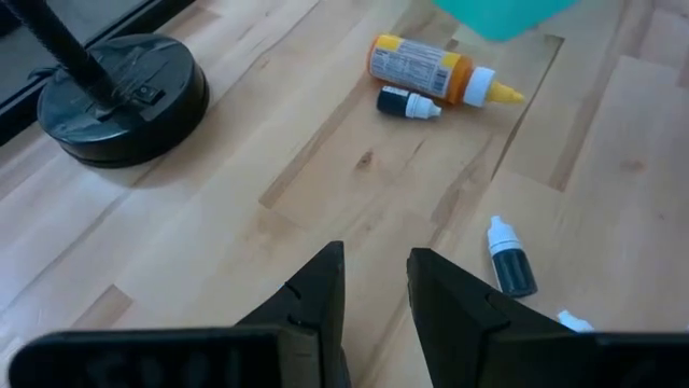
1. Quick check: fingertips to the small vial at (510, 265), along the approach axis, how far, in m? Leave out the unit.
0.073
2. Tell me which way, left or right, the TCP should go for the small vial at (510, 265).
right
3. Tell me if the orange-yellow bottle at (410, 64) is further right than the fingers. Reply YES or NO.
YES
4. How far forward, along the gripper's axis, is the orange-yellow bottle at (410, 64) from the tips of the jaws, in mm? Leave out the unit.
183
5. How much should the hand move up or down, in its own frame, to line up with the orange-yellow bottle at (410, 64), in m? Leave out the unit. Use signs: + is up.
0.060
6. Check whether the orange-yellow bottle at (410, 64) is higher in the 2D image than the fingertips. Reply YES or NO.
YES
